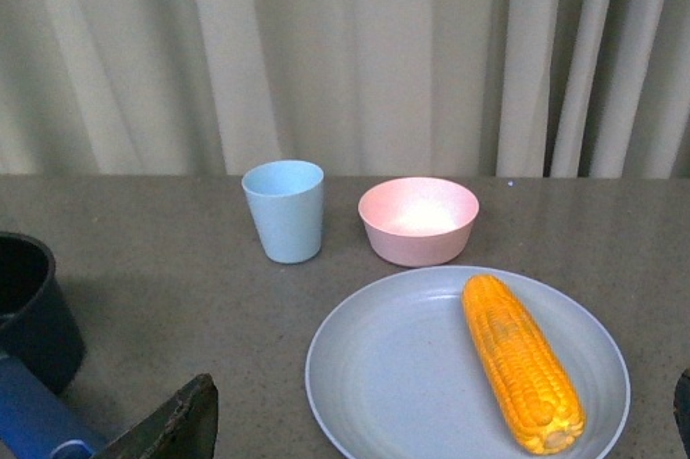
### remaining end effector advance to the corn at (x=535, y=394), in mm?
around 178 mm

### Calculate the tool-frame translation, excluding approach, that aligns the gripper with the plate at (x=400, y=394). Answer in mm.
left by 7 mm, down by 212 mm

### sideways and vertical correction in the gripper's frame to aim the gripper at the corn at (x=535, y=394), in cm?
right by 7.5 cm, down by 17.1 cm

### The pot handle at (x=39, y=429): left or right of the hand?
left

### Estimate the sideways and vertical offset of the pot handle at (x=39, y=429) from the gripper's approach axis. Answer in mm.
left by 188 mm, down by 140 mm

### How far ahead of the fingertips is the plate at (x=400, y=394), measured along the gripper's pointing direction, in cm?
around 22.2 cm

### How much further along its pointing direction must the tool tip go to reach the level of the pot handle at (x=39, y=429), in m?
around 0.119 m

